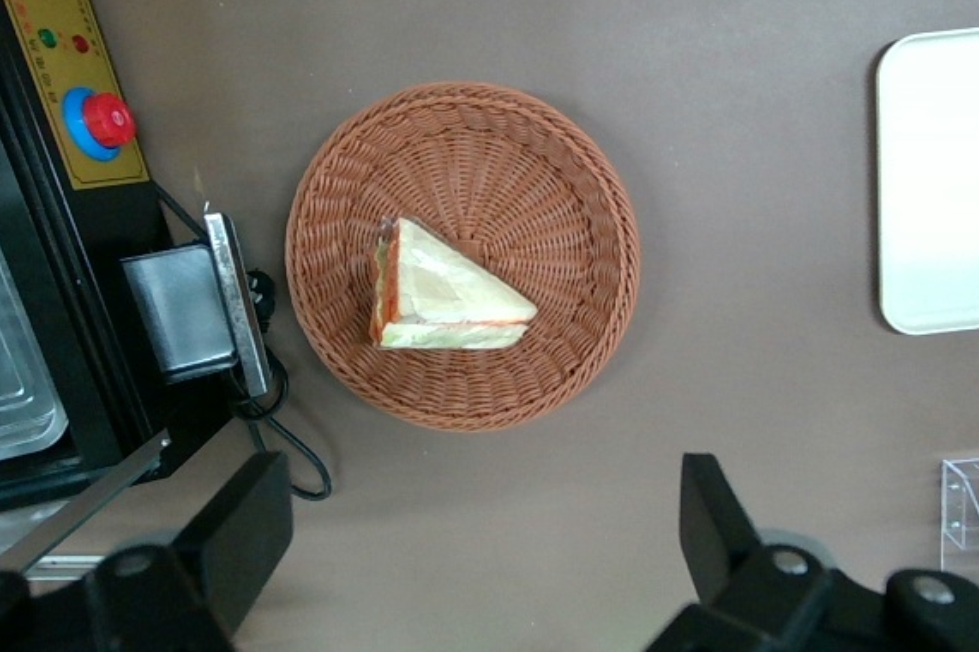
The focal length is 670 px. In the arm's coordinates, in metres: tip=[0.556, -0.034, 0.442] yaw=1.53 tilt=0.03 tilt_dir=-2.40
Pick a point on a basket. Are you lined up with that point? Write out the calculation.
Basket: at (463, 256)
Spot straight below the gripper: (533, 238)
Error right in the picture ~ -0.059 m
Error up in the picture ~ -0.011 m
Picture right, in the arm's axes = (cos(yaw), sin(yaw)) = (cos(1.53), sin(1.53)) = (0.041, 0.999)
Picture up, in the arm's axes = (-sin(yaw), cos(yaw)) = (-0.999, 0.041)
Move = error right * picture right + error up * picture up = -0.059 * (0.041, 0.999) + (-0.011) * (-0.999, 0.041) = (0.009, -0.059) m
Target = tip + move = (0.556, -0.034) + (0.009, -0.059) = (0.565, -0.093) m
Length of the move = sqrt(0.009**2 + (-0.059)**2) = 0.060 m
Lined up (within 0.02 m)? 0.060 >= 0.02, so no
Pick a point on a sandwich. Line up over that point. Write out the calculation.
Sandwich: at (444, 294)
Spot straight below the gripper: (533, 238)
Error right in the picture ~ -0.067 m
Error up in the picture ~ -0.033 m
Picture right, in the arm's axes = (cos(yaw), sin(yaw)) = (cos(1.53), sin(1.53)) = (0.041, 0.999)
Picture up, in the arm's axes = (-sin(yaw), cos(yaw)) = (-0.999, 0.041)
Move = error right * picture right + error up * picture up = -0.067 * (0.041, 0.999) + (-0.033) * (-0.999, 0.041) = (0.030, -0.068) m
Target = tip + move = (0.556, -0.034) + (0.030, -0.068) = (0.586, -0.102) m
Length of the move = sqrt(0.030**2 + (-0.068)**2) = 0.074 m
Lined up before the move (within 0.02 m)? 0.074 >= 0.02, so no
